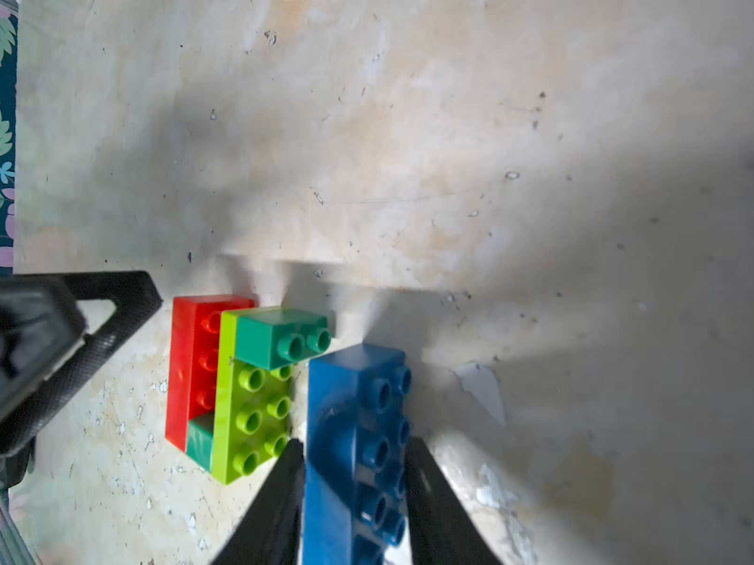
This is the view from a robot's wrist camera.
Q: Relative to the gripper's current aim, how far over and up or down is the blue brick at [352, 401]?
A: Jog 0.002 metres to the right and 0.022 metres up.
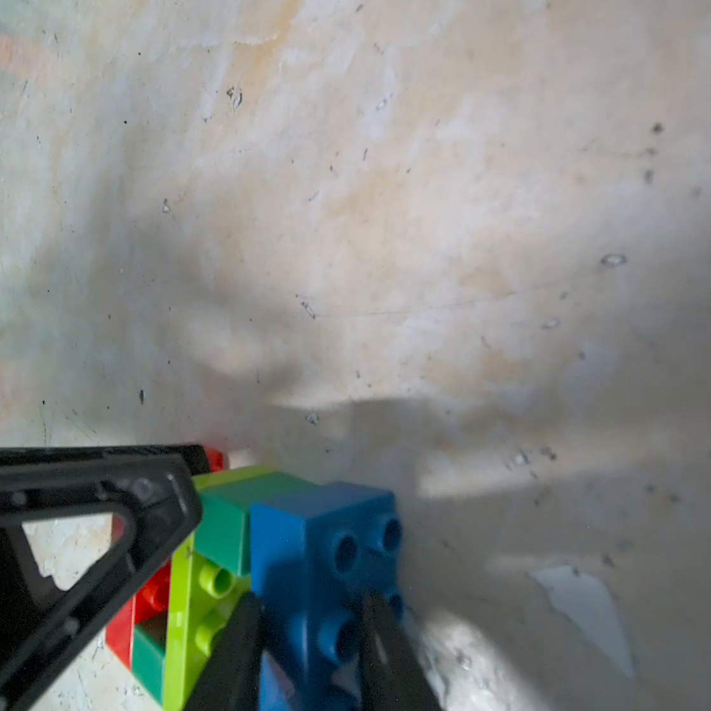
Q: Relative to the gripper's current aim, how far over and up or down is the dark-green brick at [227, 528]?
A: Jog 0.018 metres to the left and 0.010 metres up.
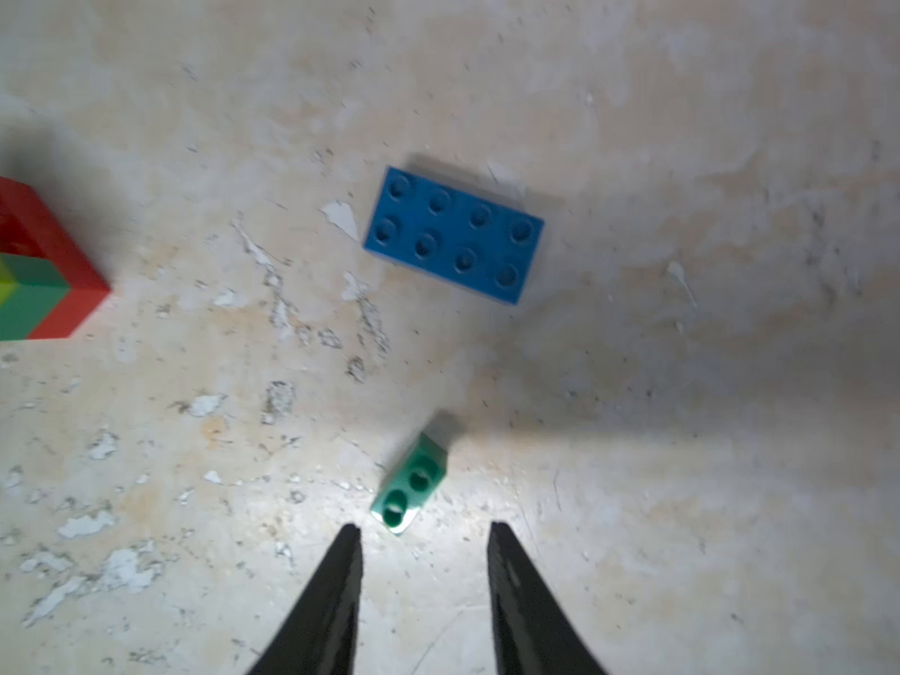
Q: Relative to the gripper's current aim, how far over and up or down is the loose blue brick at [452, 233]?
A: Jog 0.013 metres to the right and 0.054 metres up.
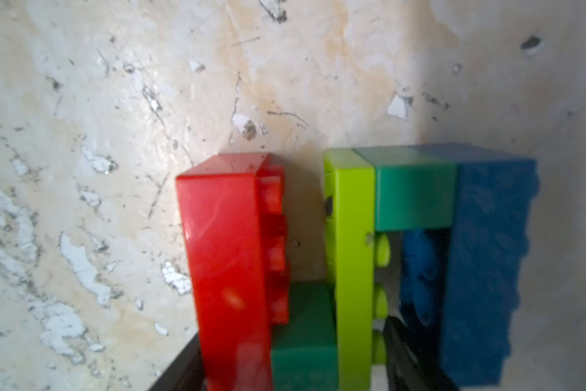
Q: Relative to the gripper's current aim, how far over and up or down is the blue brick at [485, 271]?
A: Jog 0.047 metres to the right and 0.040 metres up.
